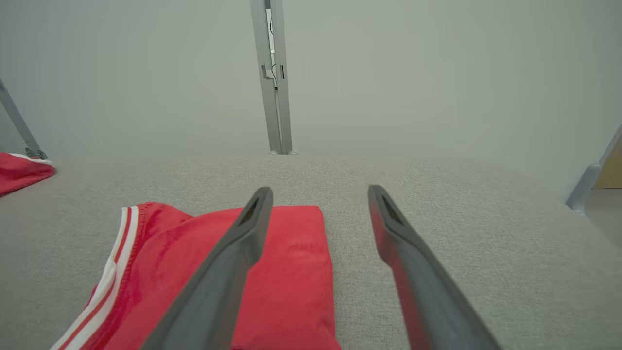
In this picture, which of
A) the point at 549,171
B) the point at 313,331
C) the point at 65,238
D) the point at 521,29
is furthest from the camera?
the point at 549,171

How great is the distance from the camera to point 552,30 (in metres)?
0.547

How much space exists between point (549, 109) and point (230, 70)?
90.0 cm

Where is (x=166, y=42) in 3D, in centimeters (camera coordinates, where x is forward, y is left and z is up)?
(67.0, 40.8, 37.5)

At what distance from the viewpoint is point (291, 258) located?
8.53 inches

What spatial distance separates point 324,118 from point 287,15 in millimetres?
287

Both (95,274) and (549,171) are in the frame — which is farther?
(549,171)

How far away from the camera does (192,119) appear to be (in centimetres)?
78.1

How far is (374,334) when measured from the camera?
189 millimetres

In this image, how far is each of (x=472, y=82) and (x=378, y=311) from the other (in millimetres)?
674

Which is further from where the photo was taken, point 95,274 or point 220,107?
point 220,107

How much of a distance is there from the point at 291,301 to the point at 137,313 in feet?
0.377

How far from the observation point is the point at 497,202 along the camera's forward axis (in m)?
0.332

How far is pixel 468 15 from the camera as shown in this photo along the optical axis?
0.562m

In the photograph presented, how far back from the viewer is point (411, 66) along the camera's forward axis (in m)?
0.632

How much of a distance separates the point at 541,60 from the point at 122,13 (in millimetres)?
1122

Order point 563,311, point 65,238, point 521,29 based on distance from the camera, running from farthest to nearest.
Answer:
point 521,29 > point 65,238 > point 563,311

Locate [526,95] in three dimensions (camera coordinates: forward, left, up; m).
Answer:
(0.625, -0.582, 0.213)

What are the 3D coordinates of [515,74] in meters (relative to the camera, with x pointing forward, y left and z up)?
(0.606, -0.535, 0.261)

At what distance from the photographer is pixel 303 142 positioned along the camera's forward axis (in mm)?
778

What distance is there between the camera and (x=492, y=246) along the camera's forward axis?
10.34 inches

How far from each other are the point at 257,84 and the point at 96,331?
2.145ft

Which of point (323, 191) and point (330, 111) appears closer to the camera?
point (323, 191)
